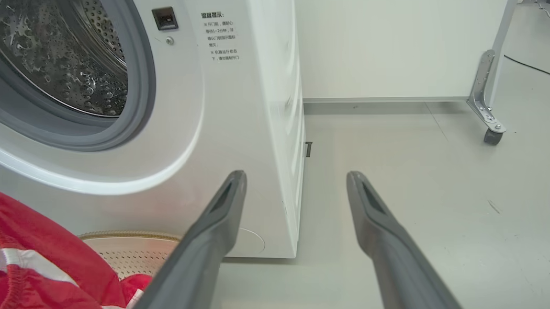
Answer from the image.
distance camera the point at (493,2) -> About 60.7 cm
Depth estimate for the point at (81,232), please. -> About 50.5 cm
Where along the depth axis is the point at (17,148), counting from the camera? -> About 40.0 cm
Work out how far the point at (15,38) is from the camera's viewpoint. -> About 43.2 cm
Give me the range from the camera to the point at (354,147). -> About 77.3 cm
Depth of the point at (423,302) from the viewer? -> About 5.5 cm
What distance separates the point at (313,212) from the camera? -> About 60.1 cm
